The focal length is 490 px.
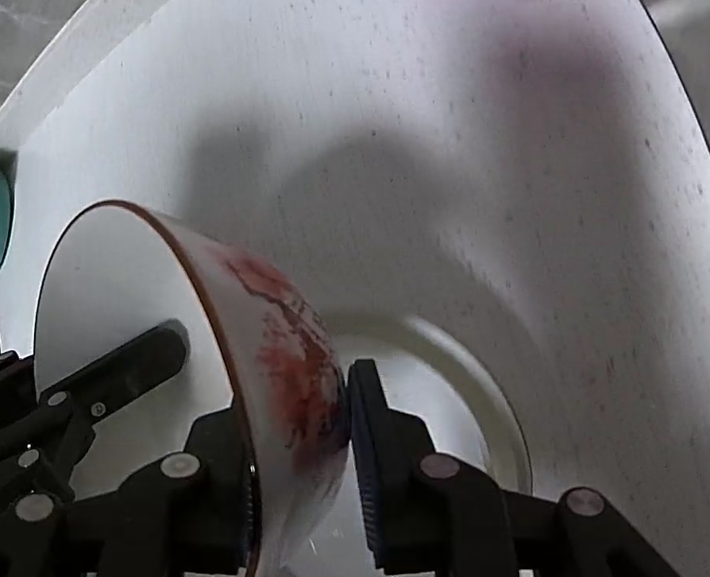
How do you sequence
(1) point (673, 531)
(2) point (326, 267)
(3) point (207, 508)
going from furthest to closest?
(2) point (326, 267)
(1) point (673, 531)
(3) point (207, 508)

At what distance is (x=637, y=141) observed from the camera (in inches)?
7.64

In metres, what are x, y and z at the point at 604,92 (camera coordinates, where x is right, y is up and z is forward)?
(0.126, 0.092, 0.201)

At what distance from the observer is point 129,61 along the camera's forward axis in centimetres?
40.7

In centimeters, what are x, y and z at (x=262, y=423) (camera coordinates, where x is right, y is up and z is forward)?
(-1.6, -2.4, 8.4)

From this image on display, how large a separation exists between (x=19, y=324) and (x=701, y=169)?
27.29 inches

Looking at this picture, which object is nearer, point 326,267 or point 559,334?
point 559,334

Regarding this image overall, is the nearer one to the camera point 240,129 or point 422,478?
point 422,478

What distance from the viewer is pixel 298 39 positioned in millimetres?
298

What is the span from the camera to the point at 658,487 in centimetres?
18.3

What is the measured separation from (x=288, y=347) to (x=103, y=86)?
1.542 ft

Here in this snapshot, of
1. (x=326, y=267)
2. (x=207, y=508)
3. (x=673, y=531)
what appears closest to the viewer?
(x=207, y=508)

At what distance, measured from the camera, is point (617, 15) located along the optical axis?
0.194 meters

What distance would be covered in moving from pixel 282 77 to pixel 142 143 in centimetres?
15.9

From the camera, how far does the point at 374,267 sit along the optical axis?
26.5cm

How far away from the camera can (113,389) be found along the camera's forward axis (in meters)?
0.130

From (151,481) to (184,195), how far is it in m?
0.312

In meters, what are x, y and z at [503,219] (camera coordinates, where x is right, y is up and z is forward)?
(0.074, 0.033, 0.229)

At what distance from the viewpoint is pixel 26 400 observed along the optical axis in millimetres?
136

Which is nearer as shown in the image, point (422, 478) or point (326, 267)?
point (422, 478)

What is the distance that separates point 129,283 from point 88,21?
1.309 feet

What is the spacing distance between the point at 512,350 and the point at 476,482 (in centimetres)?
16.0

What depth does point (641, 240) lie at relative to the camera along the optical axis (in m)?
0.195
